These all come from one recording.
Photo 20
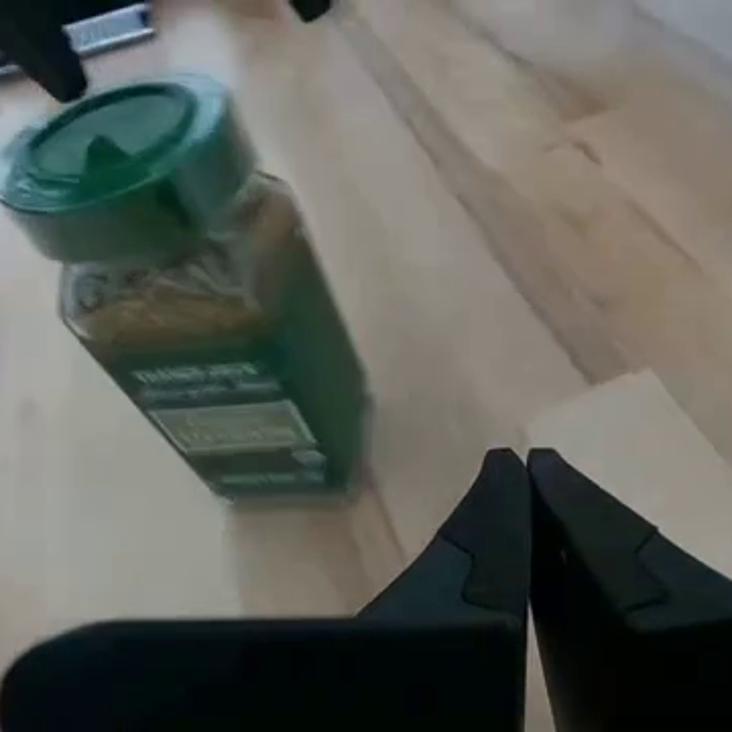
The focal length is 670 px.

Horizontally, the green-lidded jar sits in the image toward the left.
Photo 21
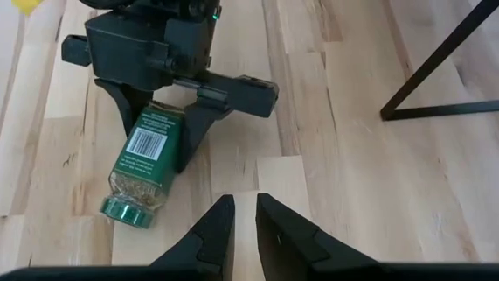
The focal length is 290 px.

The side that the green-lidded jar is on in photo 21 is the left.
